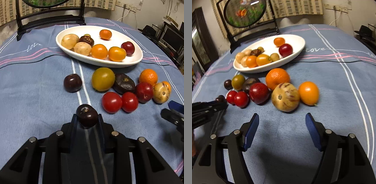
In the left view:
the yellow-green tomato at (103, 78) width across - 4.0 centimetres.
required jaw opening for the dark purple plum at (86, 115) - 2.5 centimetres.
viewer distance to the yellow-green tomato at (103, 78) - 13.9 centimetres.
